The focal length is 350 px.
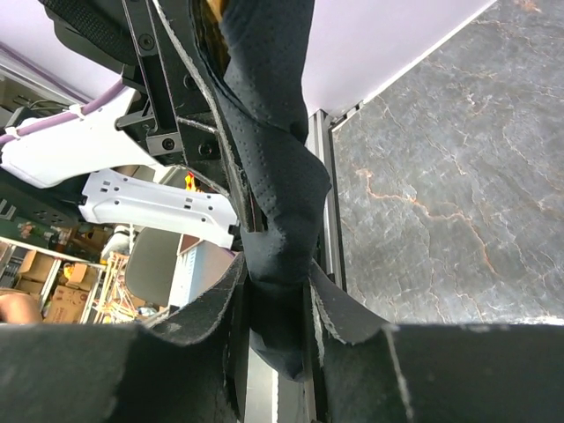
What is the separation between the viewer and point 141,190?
1.428 feet

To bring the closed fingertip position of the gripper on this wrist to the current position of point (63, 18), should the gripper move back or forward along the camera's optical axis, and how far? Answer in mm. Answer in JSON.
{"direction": "forward", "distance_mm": 50}

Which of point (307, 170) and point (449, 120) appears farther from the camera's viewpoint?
point (449, 120)

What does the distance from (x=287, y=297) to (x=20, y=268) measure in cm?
385.8

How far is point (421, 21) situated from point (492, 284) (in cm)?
43.7

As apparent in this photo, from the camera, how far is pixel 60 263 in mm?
3350

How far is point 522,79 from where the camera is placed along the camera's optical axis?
0.386 meters

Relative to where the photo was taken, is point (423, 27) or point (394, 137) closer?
point (394, 137)

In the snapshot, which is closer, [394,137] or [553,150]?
[553,150]

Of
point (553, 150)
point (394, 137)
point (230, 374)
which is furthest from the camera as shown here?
point (394, 137)

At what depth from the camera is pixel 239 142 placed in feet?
0.335

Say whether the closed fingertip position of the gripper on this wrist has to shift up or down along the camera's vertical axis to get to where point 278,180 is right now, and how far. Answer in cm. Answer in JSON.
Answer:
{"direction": "up", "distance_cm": 3.0}

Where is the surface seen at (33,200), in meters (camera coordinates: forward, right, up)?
(0.384, -0.277, 0.013)

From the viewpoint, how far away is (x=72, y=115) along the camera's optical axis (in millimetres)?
317

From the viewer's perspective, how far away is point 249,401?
533mm

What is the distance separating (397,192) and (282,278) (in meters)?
0.388

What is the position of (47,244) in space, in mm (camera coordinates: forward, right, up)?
(3855, -2636, -365)

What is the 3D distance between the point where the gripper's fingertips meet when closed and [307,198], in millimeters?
51

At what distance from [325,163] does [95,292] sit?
3.315 metres

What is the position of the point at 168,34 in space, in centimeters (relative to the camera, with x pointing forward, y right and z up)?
(13.1, -4.3, 6.8)

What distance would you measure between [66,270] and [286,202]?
389.1 centimetres

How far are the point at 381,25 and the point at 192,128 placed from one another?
528 mm

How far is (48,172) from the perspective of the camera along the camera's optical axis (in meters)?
0.357

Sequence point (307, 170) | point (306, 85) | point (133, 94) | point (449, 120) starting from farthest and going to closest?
point (306, 85), point (449, 120), point (133, 94), point (307, 170)

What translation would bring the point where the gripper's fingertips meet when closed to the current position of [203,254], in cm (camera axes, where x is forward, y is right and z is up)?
(73.8, -19.7, -8.7)

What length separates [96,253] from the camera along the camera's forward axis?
4016mm

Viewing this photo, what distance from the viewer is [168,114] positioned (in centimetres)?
17.4
